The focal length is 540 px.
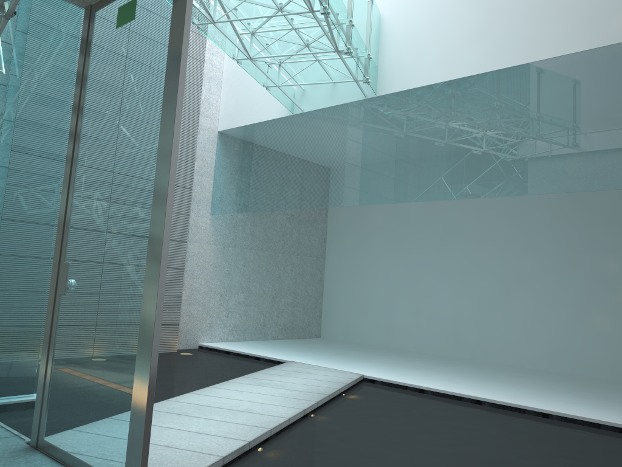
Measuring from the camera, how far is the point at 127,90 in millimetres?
2251

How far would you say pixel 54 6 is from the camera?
292 centimetres

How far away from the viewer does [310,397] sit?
3745 mm

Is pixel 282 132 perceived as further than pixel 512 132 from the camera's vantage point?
Yes

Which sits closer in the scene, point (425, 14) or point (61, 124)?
point (61, 124)

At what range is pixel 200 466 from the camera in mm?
2238

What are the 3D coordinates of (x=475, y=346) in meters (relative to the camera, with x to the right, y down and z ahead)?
(2.02, 1.62, 6.62)

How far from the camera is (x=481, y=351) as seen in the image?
6.56 m

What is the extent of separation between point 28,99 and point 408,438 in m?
2.87

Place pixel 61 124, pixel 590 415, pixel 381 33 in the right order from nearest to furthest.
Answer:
pixel 61 124, pixel 590 415, pixel 381 33

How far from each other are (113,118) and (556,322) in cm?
545

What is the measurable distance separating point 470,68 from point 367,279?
389 cm

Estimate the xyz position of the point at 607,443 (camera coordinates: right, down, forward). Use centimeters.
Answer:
(179, 138, 326)

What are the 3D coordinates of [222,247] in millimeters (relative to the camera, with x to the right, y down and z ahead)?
(-1131, 419, 6844)

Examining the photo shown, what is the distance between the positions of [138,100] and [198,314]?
15.4ft

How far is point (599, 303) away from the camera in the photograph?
228 inches

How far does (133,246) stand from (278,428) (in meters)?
1.49

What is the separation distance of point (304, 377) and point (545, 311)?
3.17 metres

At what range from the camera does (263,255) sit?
7.38m

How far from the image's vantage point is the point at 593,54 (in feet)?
13.1

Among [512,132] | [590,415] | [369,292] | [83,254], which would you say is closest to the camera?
[83,254]

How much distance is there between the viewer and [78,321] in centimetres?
225
